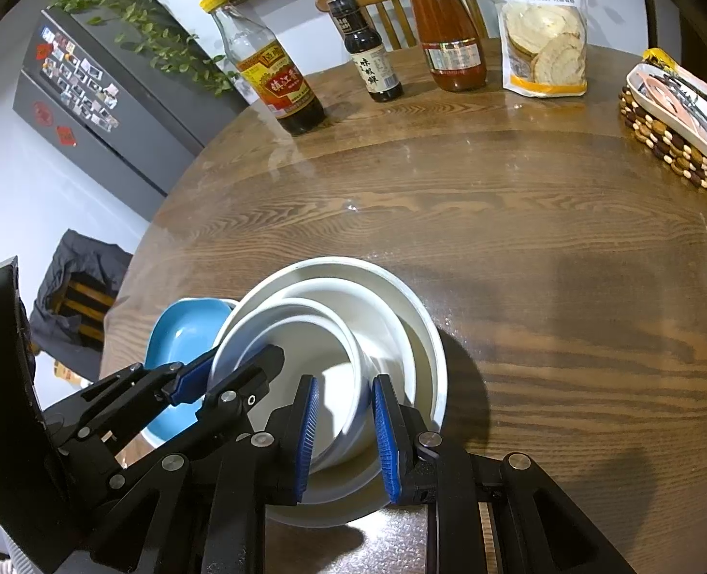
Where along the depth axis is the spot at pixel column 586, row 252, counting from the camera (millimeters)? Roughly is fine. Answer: The spot at pixel column 586, row 252 sits about 159 millimetres away.
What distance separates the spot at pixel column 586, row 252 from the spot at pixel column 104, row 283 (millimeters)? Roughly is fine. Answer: Approximately 1185 millimetres.
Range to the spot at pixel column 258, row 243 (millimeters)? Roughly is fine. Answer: It's roughly 292 millimetres from the lens.
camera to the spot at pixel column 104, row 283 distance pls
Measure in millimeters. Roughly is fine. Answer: Looks like 765 millimetres.
